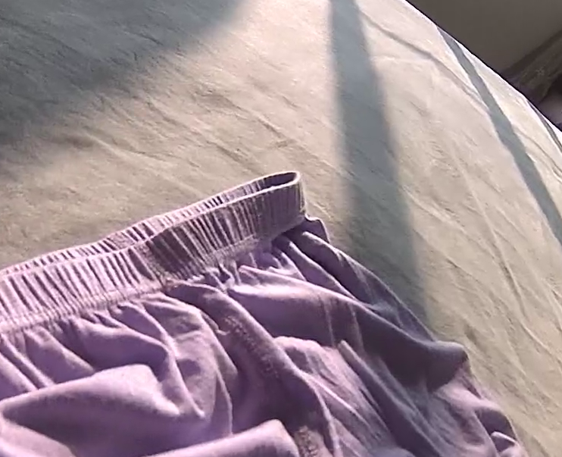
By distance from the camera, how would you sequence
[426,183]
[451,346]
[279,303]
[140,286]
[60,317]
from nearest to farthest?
[60,317], [140,286], [279,303], [451,346], [426,183]

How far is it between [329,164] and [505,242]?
0.213m

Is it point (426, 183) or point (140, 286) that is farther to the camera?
point (426, 183)

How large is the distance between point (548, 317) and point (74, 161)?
1.289ft

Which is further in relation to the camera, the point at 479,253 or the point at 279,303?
the point at 479,253

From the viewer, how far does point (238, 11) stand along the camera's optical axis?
530mm

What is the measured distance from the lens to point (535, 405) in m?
0.334

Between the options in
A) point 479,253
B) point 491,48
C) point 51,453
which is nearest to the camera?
point 51,453

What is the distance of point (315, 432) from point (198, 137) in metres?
0.187

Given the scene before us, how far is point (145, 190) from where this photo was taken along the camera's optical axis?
260 mm

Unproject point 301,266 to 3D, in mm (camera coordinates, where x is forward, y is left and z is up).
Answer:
(275, -10, -18)

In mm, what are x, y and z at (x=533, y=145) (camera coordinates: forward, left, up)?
(964, -454, 173)

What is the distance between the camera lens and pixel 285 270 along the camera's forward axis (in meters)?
0.265

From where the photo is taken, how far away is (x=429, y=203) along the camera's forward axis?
17.90 inches

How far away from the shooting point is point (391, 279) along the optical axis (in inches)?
12.88

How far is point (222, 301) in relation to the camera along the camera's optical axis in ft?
0.684

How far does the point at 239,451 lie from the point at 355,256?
0.565ft

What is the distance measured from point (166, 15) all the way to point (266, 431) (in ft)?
1.167

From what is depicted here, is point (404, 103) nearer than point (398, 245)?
No

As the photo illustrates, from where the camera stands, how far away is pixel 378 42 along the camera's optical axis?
0.775 meters

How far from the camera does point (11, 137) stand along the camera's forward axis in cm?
23.3

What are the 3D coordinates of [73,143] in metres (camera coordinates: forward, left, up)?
(0.255, 0.097, 0.044)

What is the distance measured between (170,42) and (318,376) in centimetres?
27.6
